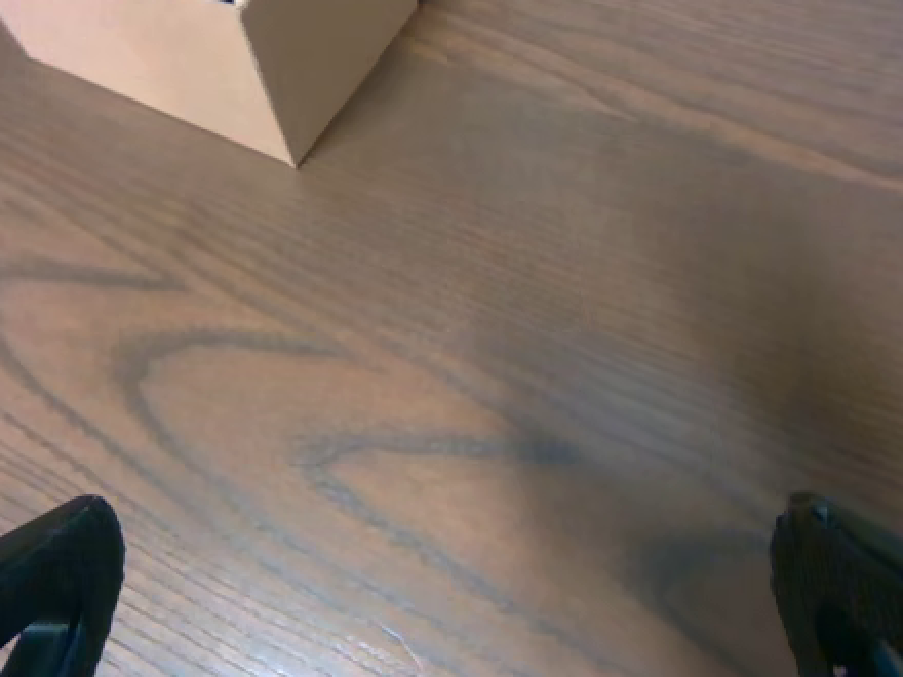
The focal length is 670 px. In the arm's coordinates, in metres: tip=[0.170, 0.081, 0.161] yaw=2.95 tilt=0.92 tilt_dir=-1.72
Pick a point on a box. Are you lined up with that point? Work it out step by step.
Box: at (253, 64)
Spot straight below the gripper: (465, 616)
Offset right in the picture: about -0.086 m
Offset up in the picture: about 0.206 m
Picture right, in the arm's axes = (cos(yaw), sin(yaw)) = (cos(2.95), sin(2.95)) = (-0.982, 0.190)
Picture up, in the arm's axes = (-sin(yaw), cos(yaw)) = (-0.190, -0.982)
Move = offset right * picture right + offset up * picture up = -0.086 * (-0.982, 0.190) + 0.206 * (-0.190, -0.982) = (0.045, -0.219) m
New position = tip + move = (0.170, 0.081) + (0.045, -0.219) = (0.215, -0.138) m
Distance to move = sqrt(0.045^2 + (-0.219)^2) = 0.224 m
Lined up (within 0.02 m)? 0.224 >= 0.02, so no
